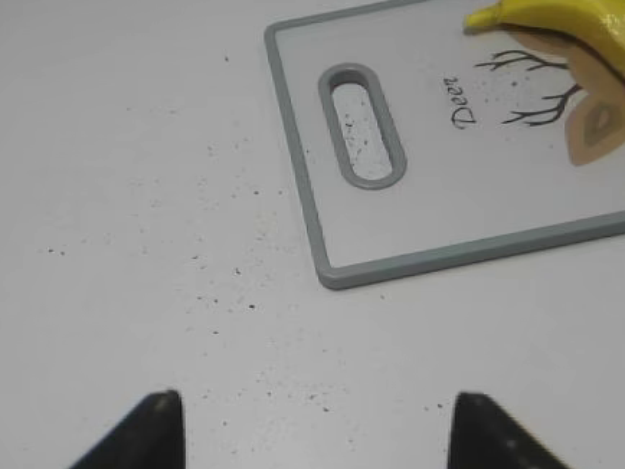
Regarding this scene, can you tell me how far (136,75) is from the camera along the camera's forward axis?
50.3 cm

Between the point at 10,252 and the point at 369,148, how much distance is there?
0.738ft

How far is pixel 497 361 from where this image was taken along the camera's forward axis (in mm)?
354

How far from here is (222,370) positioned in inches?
14.35

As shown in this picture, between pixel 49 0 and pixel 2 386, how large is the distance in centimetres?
32.8

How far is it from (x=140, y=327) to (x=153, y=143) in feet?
0.45

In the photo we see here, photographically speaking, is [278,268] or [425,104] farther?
[425,104]

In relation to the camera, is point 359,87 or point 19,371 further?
point 359,87

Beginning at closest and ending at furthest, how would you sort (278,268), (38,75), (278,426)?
(278,426) → (278,268) → (38,75)

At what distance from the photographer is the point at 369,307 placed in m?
0.38

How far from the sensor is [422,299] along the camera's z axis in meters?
0.38

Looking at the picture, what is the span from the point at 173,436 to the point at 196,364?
0.27 meters

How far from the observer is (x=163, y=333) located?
0.38m

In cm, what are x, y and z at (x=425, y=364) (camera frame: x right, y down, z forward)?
(5.7, 6.6, 35.7)

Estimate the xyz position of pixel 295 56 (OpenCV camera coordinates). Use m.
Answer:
(-0.011, -0.122, 0.493)

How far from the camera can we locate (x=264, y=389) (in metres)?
0.36

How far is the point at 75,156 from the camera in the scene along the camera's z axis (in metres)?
0.46

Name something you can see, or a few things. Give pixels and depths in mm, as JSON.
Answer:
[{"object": "board", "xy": [321, 242], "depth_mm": 402}]
